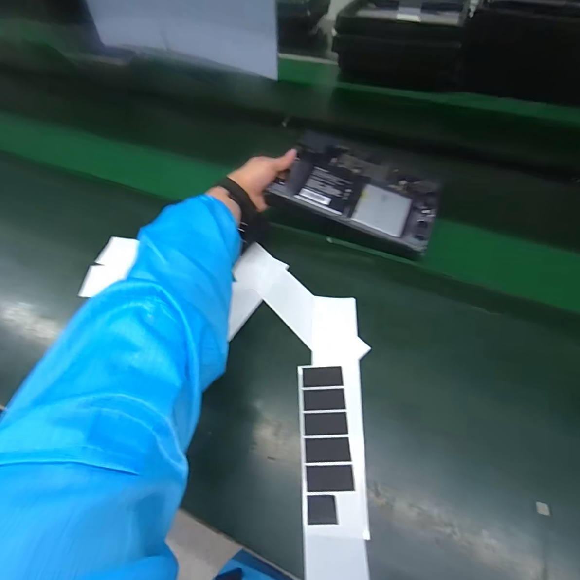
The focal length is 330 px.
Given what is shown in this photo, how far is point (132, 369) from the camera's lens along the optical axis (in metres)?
0.218

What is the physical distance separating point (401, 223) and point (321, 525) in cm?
40.3

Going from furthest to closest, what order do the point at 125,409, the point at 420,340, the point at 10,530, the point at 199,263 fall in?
the point at 420,340 > the point at 199,263 > the point at 125,409 > the point at 10,530

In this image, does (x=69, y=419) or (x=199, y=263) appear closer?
(x=69, y=419)

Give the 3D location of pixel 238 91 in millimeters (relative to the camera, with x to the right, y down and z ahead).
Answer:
(-167, -640, 1081)

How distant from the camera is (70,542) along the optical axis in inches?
5.12

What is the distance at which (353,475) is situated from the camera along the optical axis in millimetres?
346

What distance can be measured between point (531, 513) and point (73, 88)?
1520mm

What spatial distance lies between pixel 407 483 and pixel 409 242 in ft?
1.017

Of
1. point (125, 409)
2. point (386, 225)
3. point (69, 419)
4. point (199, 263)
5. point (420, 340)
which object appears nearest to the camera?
point (69, 419)

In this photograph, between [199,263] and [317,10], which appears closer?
[199,263]

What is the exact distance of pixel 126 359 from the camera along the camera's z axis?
0.723 ft

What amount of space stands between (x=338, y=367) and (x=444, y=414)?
0.127 metres

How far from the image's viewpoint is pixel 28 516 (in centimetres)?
13.1

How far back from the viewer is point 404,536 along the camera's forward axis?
1.064 feet

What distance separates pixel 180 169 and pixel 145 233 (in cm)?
94.9

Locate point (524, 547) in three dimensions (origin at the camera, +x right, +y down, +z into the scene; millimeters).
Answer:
(216, 237, 309)

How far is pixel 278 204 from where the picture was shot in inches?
20.30

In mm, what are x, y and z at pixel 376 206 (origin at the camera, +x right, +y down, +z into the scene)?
(136, -131, 524)

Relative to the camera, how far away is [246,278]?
48.6 cm

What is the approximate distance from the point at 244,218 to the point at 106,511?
16.63 inches

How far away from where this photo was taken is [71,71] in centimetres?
108.2

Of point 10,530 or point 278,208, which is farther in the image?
point 278,208
